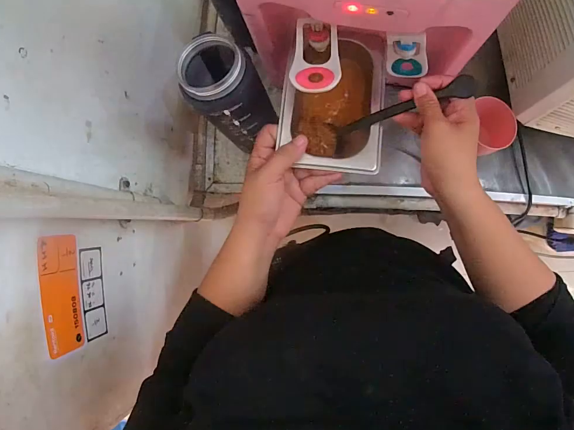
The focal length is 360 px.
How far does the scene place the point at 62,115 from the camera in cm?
29.8

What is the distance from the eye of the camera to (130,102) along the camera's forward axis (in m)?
0.419

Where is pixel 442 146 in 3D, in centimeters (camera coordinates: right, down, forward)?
(13.7, -6.2, 29.6)

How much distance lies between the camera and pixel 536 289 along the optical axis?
0.290 m

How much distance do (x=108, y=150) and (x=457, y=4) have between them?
38.9cm

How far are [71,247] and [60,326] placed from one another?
0.262 feet

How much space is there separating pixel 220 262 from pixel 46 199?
0.660 feet

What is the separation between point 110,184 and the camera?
0.387m

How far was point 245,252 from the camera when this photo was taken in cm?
37.3

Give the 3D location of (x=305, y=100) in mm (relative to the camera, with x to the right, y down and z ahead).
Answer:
(22, -142, 430)

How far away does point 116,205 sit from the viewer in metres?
0.324

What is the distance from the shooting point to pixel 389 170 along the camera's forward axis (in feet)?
1.767

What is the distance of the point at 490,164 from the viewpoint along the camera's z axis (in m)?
0.514

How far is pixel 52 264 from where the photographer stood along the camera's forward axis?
11.27 inches

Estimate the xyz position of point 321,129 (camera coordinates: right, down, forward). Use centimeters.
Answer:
(3.9, -9.8, 40.2)

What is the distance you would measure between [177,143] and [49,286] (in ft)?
1.108
